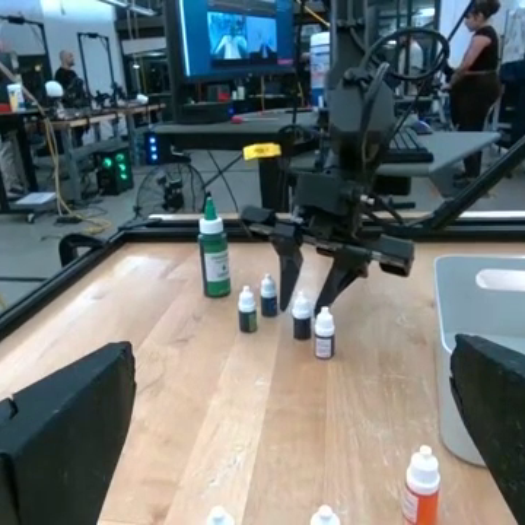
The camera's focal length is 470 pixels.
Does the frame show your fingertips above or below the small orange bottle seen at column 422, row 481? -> Above
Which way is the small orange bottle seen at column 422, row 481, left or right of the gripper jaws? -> Right
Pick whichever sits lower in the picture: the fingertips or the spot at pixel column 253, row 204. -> The fingertips
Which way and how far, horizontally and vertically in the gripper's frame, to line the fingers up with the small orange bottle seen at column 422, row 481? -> Right by 3.4 inches, down by 5.7 inches
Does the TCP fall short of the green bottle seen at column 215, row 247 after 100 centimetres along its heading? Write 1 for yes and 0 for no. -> 0
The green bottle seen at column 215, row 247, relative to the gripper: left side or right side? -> Left
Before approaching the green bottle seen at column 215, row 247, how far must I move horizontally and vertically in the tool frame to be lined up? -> Left by 1.9 inches, down by 4.4 inches
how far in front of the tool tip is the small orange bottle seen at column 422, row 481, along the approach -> 4.2 inches
